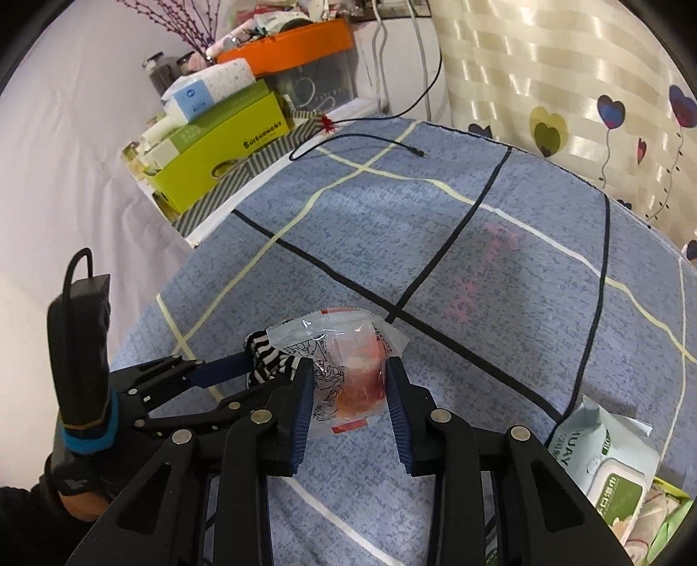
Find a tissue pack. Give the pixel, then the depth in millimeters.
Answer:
[209,92], 286 millimeters

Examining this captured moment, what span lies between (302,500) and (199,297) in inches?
9.43

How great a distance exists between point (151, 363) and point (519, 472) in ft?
0.773

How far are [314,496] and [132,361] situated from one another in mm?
284

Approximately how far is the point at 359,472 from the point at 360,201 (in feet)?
0.869

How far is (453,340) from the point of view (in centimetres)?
19.1

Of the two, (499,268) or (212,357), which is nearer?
(499,268)

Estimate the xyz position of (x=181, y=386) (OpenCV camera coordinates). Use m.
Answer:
(-0.126, 0.069, 0.165)

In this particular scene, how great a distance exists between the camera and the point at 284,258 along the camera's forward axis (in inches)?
10.67

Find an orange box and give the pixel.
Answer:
[288, 48]

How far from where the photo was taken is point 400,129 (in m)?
0.362

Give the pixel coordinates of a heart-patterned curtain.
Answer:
(566, 87)

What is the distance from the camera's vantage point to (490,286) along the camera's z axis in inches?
8.11

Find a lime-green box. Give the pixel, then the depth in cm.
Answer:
(222, 157), 38.6 cm

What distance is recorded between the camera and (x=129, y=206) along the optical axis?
2.331 feet

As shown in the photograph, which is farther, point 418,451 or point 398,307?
point 398,307

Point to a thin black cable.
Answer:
[416, 151]

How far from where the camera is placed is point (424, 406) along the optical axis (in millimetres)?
81

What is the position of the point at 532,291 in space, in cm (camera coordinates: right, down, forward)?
(16.2, -0.3, 19.3)

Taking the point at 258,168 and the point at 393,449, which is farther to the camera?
the point at 258,168

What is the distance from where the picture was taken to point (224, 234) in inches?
12.48

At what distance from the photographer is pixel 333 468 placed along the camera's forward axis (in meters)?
0.165

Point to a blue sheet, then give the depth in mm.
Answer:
(501, 314), 192 mm
